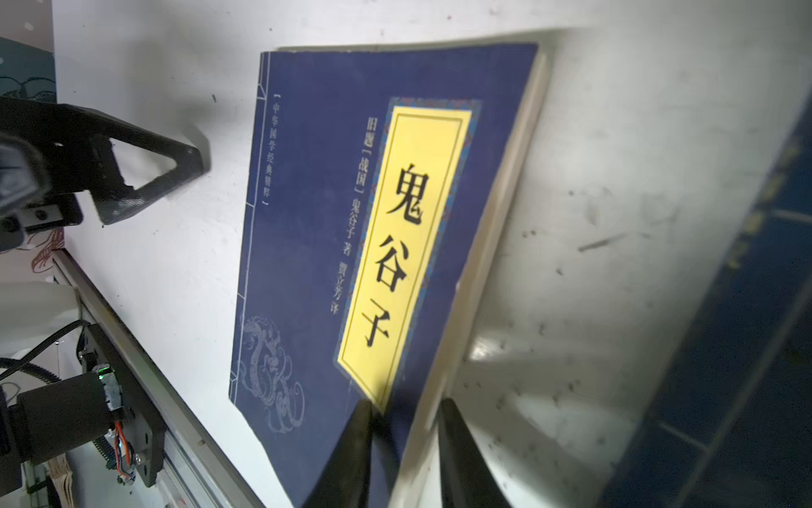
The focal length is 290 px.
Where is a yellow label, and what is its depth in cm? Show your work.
Position in the image: (426, 133)
Opposite edges: (359, 384), (433, 109)
Apparent size = sqrt((433 - 359)^2 + (384 - 109)^2) = 285 px
True size: about 9.3 cm
Depth = focal length * true size / apparent size = 290 * 9.3 / 285 = 9.5 cm
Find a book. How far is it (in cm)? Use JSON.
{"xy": [393, 133], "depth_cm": 9.5}
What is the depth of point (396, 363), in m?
0.095
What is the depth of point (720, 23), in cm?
6.3
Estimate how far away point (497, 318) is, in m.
0.095
